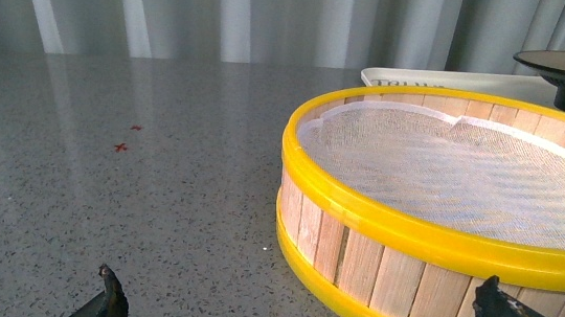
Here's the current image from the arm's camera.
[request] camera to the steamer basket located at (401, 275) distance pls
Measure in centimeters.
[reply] 17.9 cm
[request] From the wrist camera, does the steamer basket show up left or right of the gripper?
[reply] right
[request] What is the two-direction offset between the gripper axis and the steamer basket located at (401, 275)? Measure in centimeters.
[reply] right: 5.2 cm, then down: 4.4 cm
